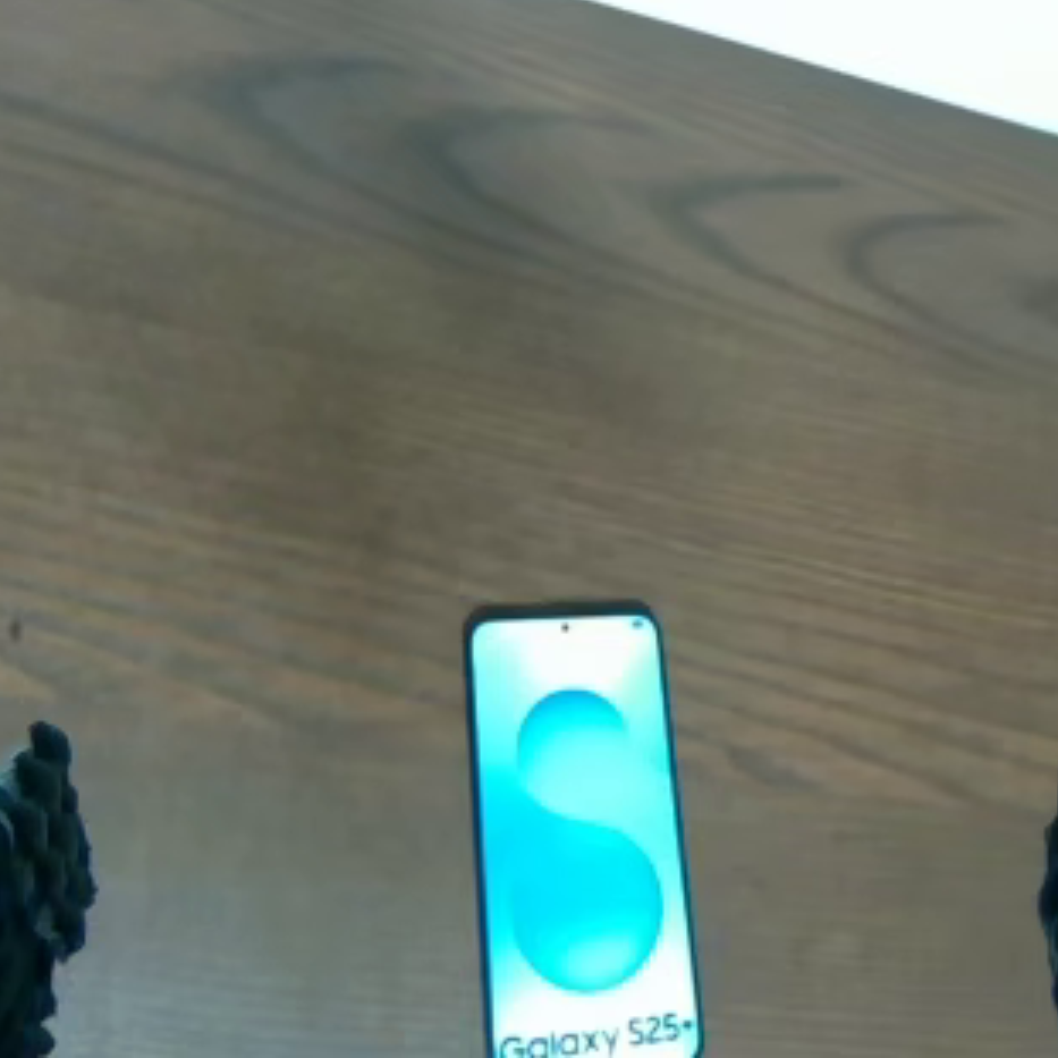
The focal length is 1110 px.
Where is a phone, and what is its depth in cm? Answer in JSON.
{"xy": [586, 944], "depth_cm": 37.9}
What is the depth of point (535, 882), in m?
0.382
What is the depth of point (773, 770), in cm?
42.6
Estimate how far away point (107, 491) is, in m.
0.390
